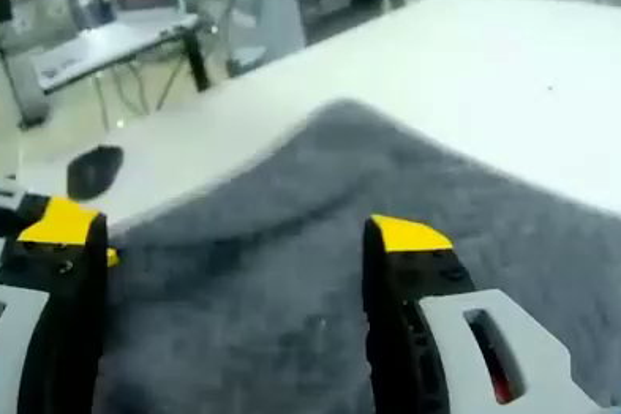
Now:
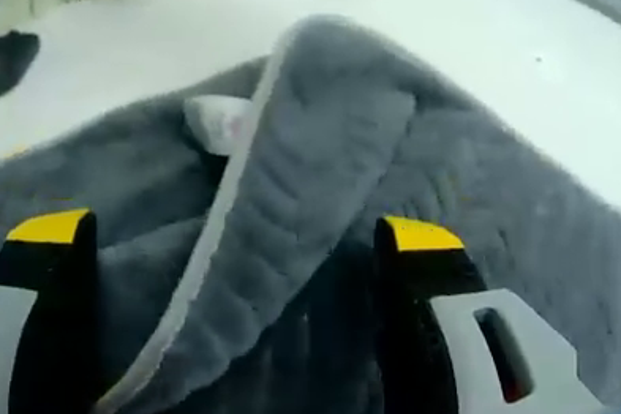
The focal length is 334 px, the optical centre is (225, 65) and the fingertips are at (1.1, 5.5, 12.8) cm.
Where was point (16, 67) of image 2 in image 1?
[107, 173]
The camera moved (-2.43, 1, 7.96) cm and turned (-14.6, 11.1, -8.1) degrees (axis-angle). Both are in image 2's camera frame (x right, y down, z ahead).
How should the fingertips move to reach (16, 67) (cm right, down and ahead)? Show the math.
Same point in image 1: (107, 173)
Lens distortion: too large to triangulate
Estimated depth ~ 26.5 cm
Right of the camera ~ -19.3 cm
Down from the camera ~ 0.1 cm
From the fingertips = (right, down, depth) - fingertips = (-19.3, 0.1, 26.5) - (1.1, 5.5, 12.8) = (-20.4, -5.4, 13.7) cm
Is that point where the fingertips would close? no
